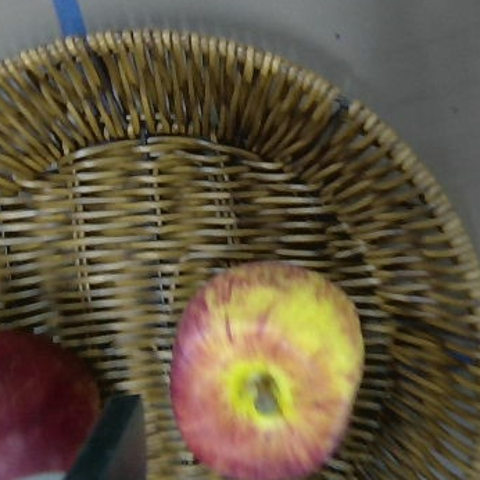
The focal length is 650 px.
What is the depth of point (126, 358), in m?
0.28
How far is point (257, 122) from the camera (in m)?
0.25
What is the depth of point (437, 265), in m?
0.25
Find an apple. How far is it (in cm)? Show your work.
Location: (268, 337)
Edge pixels: (172, 353), (355, 390)
Apparent span = √((355 - 172)² + (390 - 353)²) = 187 px
Actual span ≈ 6.6 cm
Distance = focal length × actual span / apparent span = 650 × 6.6 / 187 = 22.9 cm
